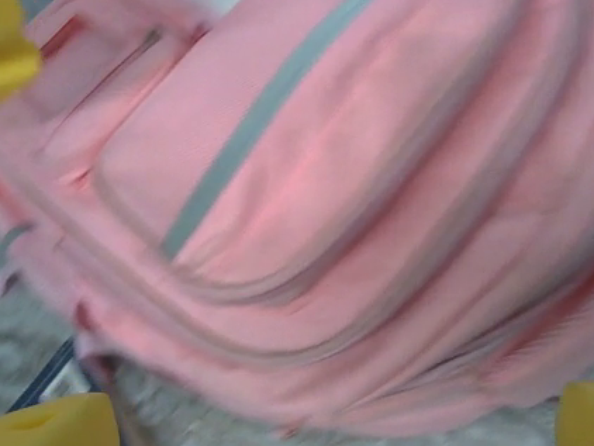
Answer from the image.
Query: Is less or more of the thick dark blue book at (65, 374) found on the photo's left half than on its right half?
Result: more
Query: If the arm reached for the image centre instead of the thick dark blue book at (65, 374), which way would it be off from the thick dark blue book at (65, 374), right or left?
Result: right
